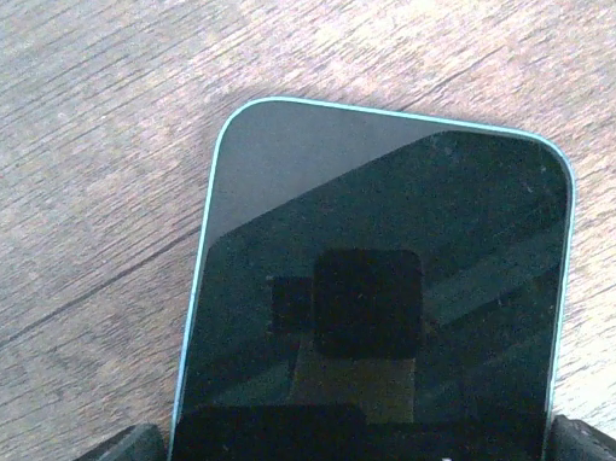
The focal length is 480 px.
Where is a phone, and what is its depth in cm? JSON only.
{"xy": [362, 408], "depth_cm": 9.2}
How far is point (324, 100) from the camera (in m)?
0.099
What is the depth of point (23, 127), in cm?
10.0
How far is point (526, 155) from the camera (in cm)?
9.6
